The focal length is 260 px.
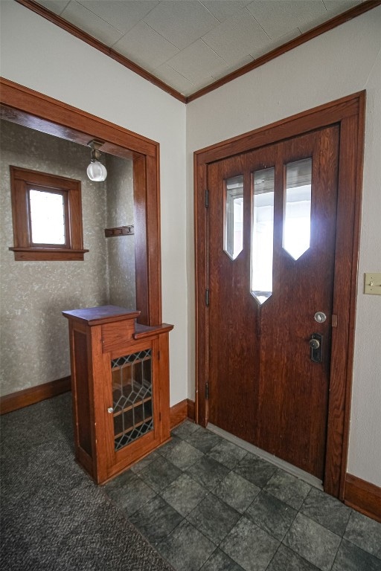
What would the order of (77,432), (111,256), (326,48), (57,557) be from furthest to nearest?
(111,256) → (77,432) → (326,48) → (57,557)

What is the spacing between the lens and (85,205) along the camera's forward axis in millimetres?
3033

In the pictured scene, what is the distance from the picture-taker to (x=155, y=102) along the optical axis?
196cm

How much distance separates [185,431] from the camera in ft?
7.14

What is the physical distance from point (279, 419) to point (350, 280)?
1.05 metres

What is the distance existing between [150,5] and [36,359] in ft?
9.59

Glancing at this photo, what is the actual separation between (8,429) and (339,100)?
10.9 feet

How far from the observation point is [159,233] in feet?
6.64

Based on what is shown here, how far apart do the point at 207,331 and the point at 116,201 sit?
6.36 ft

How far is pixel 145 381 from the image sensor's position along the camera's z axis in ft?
6.37

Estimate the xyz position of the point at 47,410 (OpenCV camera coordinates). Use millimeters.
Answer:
(-1380, 1201, 2518)

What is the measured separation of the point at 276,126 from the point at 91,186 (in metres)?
2.22

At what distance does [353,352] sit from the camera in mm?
1471

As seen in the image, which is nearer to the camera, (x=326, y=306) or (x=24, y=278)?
(x=326, y=306)

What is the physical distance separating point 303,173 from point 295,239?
0.40 metres

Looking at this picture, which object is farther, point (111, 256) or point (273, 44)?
point (111, 256)

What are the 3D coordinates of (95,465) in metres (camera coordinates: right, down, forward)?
(-0.59, 1.12, 1.63)

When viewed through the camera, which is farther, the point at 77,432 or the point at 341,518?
the point at 77,432

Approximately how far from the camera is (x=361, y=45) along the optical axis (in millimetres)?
1358

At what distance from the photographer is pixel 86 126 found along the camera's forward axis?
1.60 meters

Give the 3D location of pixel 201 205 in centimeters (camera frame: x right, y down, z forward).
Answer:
(9, -64, 209)

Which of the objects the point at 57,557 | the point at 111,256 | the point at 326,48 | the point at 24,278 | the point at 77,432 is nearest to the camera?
the point at 57,557

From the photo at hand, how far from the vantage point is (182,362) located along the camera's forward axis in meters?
2.30
